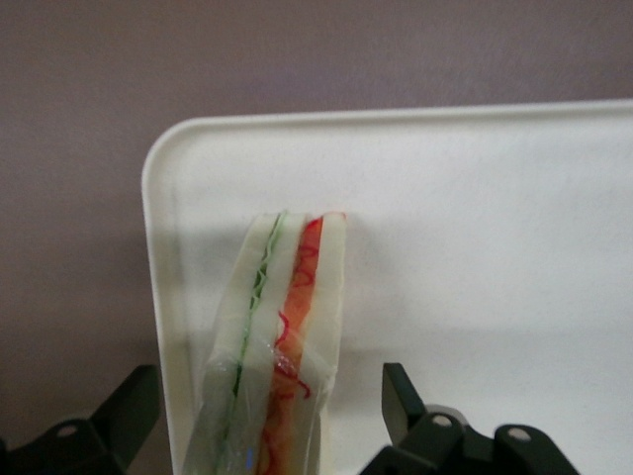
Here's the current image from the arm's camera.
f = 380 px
Q1. Where in the image can you see the sandwich? Answer N/A if you can't see it.
A1. (281, 347)

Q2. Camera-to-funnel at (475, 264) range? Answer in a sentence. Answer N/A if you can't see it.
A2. N/A

Q3. nearer the camera? the surface at (368, 273) or the surface at (227, 330)
Answer in a sentence.
A3. That would be the surface at (227, 330).

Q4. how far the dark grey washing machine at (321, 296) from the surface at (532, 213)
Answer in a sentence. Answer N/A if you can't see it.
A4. N/A

Q5. What depth would a depth sensor at the camera report for the surface at (611, 330)? Tell me briefly.
A5. 19.3 centimeters or so.

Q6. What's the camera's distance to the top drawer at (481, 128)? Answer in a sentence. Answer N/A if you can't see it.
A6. N/A

